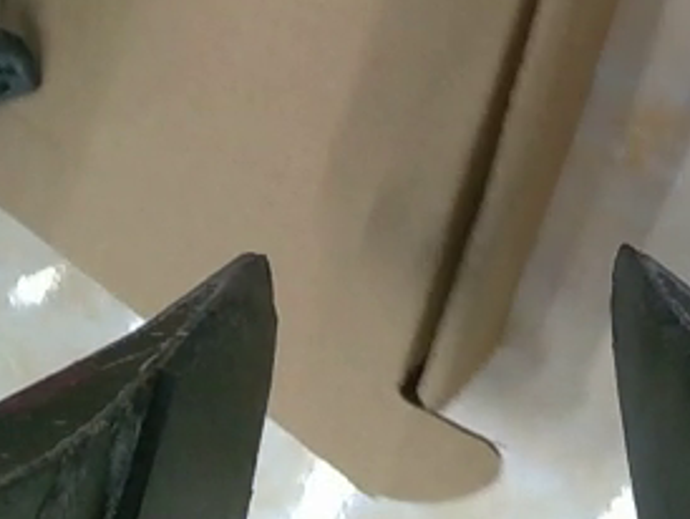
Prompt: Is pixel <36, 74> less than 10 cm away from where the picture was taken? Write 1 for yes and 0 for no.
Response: 0

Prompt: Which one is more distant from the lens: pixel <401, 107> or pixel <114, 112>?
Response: pixel <114, 112>

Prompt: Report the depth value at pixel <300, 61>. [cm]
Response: 16.8

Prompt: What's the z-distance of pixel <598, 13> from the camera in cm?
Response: 14.9

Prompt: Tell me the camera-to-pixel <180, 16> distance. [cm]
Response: 18.5

